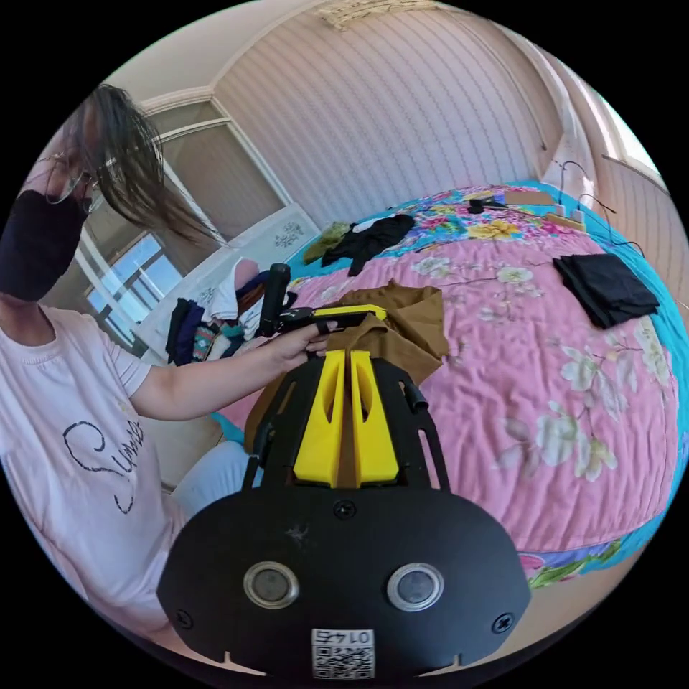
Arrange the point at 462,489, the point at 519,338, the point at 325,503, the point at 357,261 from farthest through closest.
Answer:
1. the point at 357,261
2. the point at 519,338
3. the point at 462,489
4. the point at 325,503

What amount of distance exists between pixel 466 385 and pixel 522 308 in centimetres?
22.5

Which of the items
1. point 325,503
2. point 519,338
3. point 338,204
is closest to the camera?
point 325,503

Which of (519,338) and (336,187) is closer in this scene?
(519,338)

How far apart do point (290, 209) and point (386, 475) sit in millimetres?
2214

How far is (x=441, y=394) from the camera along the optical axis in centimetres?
30.5

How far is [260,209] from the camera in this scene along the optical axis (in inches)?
63.10

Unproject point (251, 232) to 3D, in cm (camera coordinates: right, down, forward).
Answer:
(-77.8, -96.5, 137.7)

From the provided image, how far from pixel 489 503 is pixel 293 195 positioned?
2443mm

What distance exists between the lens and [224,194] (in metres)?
1.287

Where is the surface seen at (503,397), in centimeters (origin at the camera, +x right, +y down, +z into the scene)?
(23.6, 7.0, 24.3)

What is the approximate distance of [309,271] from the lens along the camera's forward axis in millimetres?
1153

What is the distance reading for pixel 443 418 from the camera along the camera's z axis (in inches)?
10.92

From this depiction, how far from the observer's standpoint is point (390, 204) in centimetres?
144.7

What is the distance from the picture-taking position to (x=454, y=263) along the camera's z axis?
0.509 meters

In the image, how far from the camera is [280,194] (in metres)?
1.638

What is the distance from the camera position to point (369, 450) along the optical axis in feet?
0.213

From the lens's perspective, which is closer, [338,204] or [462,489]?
[462,489]

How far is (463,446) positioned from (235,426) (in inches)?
24.44

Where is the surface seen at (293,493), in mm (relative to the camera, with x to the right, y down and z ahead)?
(-15, 40, 47)

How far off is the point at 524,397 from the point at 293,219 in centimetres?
212.8

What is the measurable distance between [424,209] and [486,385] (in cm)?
121.3
